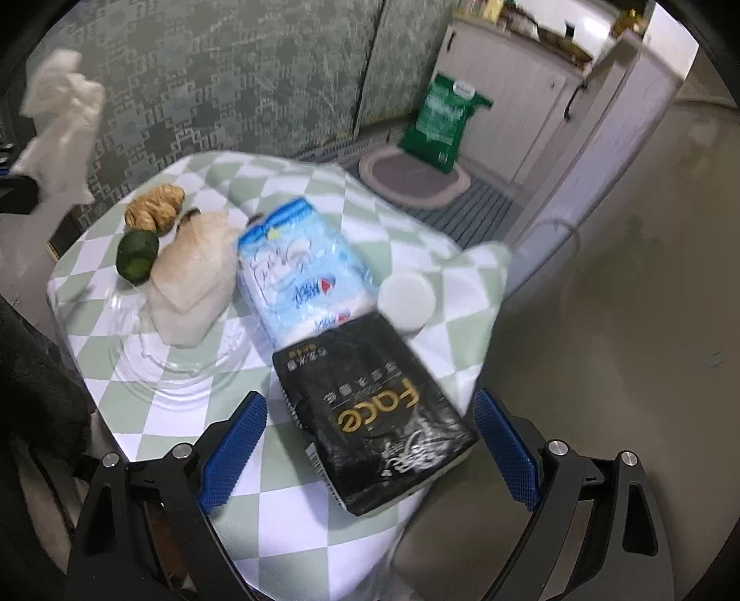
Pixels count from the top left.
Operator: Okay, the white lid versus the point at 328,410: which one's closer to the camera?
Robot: The point at 328,410.
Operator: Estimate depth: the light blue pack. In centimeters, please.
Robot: About 12.7 centimeters.
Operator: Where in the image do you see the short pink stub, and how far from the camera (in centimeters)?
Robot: I don't see any short pink stub in this image.
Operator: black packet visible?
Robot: Yes.
